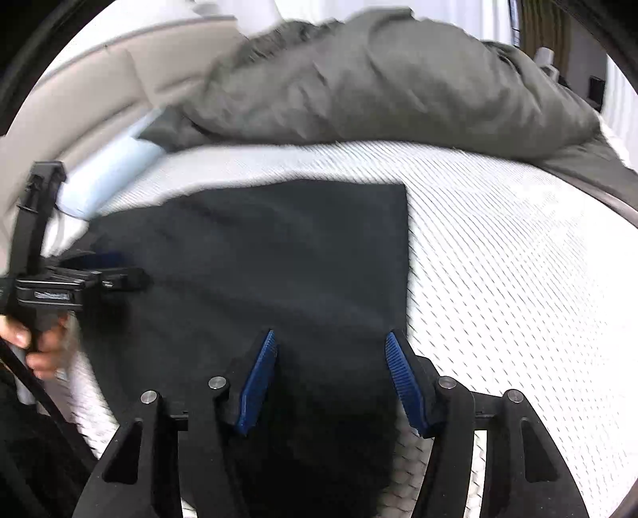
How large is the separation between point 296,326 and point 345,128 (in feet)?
1.250

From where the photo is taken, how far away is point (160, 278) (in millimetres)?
167

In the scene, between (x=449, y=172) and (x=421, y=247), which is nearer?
(x=421, y=247)

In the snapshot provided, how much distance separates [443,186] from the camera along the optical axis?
275 millimetres

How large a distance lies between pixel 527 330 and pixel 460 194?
0.617ft

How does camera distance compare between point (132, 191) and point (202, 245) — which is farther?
point (132, 191)

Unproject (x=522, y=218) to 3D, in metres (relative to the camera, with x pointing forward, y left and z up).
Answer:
(0.223, -0.238, 0.069)

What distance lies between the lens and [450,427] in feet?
0.164

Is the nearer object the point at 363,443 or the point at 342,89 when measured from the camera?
the point at 363,443

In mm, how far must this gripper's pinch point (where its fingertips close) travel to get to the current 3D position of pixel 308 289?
37

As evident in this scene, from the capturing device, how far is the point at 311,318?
0.452 feet

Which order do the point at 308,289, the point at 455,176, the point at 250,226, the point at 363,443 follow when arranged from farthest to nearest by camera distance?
the point at 455,176
the point at 250,226
the point at 308,289
the point at 363,443

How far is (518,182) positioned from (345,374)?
390 millimetres

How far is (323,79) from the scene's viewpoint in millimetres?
341

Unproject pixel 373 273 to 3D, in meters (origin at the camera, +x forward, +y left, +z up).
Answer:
(0.158, -0.030, 0.001)

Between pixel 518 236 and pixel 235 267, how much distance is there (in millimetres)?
279

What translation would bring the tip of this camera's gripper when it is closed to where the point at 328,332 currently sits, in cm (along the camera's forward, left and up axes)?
(0.2, 0.1, 0.5)

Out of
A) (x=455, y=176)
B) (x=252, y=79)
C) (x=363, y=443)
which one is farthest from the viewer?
(x=252, y=79)

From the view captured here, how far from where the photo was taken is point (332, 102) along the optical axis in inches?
13.88

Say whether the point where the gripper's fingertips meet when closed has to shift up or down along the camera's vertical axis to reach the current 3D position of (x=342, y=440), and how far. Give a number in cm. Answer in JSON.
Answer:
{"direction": "down", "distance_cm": 4.5}

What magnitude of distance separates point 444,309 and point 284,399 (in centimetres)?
12.6

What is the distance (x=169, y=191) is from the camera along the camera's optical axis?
0.398 m

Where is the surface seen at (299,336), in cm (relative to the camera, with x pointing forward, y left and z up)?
(13.1, 1.5, -3.4)

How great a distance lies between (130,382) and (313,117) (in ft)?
1.528

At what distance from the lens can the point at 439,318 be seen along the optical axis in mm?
160

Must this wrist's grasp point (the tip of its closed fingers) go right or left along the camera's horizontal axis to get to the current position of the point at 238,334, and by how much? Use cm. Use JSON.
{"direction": "left", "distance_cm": 5.5}

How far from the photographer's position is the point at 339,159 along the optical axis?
362 mm
